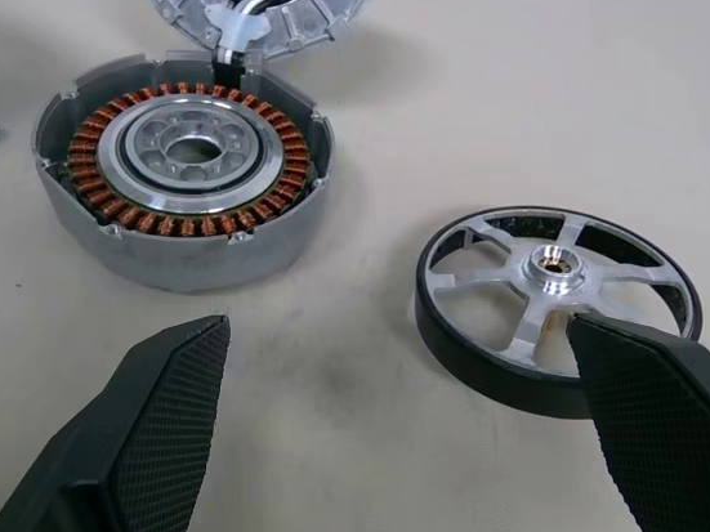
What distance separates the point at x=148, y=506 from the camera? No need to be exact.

6cm.

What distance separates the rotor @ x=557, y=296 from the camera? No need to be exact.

15cm.

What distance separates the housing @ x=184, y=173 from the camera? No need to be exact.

16cm.

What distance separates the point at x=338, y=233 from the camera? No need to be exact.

18cm.

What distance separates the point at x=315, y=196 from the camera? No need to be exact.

16cm.

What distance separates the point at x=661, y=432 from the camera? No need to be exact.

7cm.

